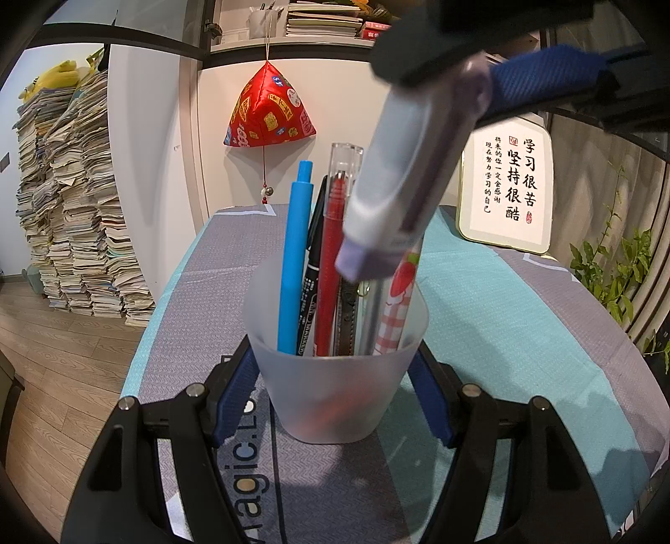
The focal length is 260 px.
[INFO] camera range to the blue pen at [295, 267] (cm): 11.1
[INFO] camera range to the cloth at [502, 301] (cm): 24.2
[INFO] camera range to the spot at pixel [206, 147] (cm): 51.8
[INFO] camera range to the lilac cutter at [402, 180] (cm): 5.5
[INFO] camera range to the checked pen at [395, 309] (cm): 10.0
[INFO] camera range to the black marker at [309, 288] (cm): 11.5
